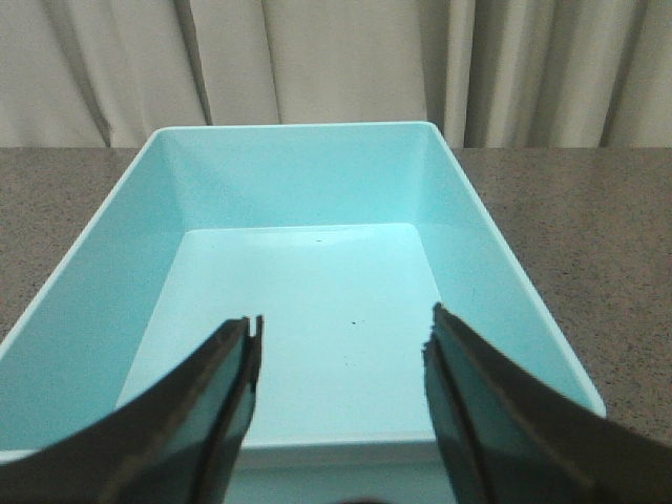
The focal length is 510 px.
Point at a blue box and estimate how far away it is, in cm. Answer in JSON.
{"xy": [332, 230], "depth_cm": 48.5}
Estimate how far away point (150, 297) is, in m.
0.387
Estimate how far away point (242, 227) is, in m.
0.488
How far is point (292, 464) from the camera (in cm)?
18.6
